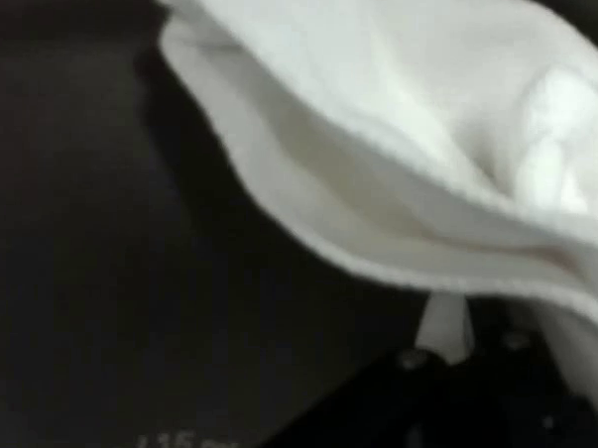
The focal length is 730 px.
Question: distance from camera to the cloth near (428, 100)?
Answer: About 12.3 cm.

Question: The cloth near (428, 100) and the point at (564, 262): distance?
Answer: I'd say 3.6 cm.

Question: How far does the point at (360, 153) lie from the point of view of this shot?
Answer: Somewhere near 11.5 cm.

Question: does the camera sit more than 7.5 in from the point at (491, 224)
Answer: no

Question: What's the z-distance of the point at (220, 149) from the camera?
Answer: 16.8 cm from the camera.

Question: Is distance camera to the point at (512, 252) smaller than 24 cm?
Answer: yes

